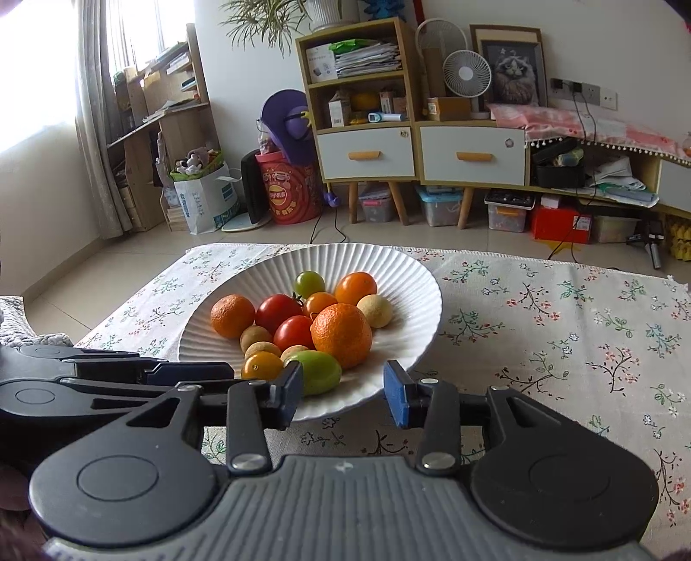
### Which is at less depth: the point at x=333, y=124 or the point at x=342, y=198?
The point at x=333, y=124

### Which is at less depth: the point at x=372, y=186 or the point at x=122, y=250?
The point at x=372, y=186

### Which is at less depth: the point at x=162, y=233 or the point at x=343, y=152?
The point at x=343, y=152

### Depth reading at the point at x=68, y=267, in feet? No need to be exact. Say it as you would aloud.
Five feet

